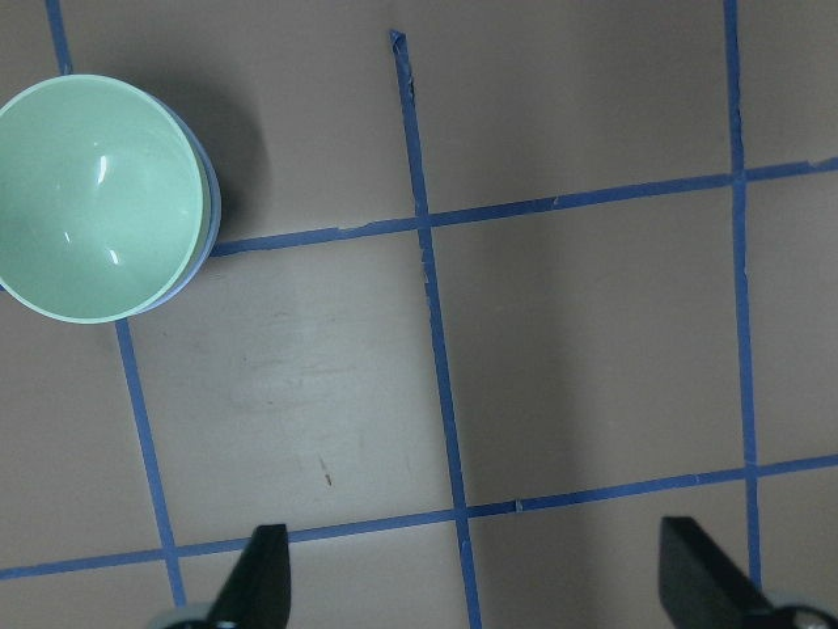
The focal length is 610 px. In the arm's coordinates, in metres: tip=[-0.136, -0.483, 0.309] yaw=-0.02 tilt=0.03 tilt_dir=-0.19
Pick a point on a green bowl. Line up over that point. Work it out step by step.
Green bowl: pixel (91, 198)
Going straight down, the gripper lands at: (431, 343)
Gap right in the image ≈ -0.243 m
Gap up in the image ≈ 0.116 m
Image right, in the arm's axes = (cos(yaw), sin(yaw)) = (cos(-0.02), sin(-0.02)) = (1.000, -0.020)
Image up, in the arm's axes = (-sin(yaw), cos(yaw)) = (0.020, 1.000)
Move = gap right * image right + gap up * image up = -0.243 * (1.000, -0.020) + 0.116 * (0.020, 1.000) = (-0.241, 0.121) m
Goal = tip + move = (-0.136, -0.483) + (-0.241, 0.121) = (-0.377, -0.362) m
Distance to move = sqrt((-0.241)^2 + 0.121^2) = 0.270 m
Lined up to begin with (within 0.02 m)? 0.270 >= 0.02, so no
